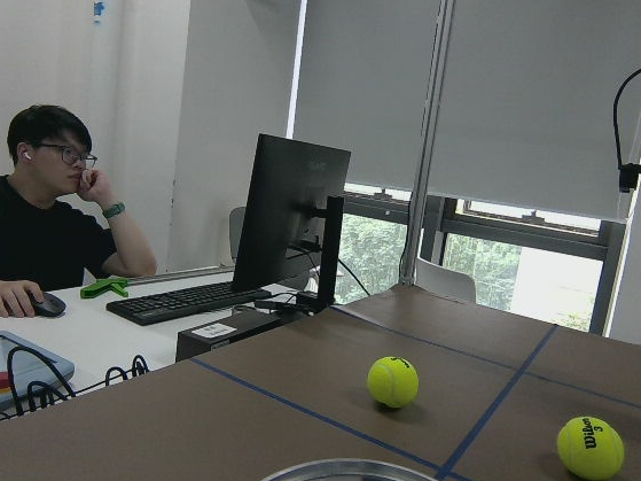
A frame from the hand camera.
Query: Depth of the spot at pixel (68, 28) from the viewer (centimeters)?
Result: 240.4 cm
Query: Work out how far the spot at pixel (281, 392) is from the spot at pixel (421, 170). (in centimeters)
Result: 83.2 cm
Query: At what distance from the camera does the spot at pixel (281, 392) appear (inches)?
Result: 28.6 in
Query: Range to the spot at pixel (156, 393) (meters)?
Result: 0.677 m
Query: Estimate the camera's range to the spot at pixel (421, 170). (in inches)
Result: 54.7 in
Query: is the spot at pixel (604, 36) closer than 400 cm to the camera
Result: Yep
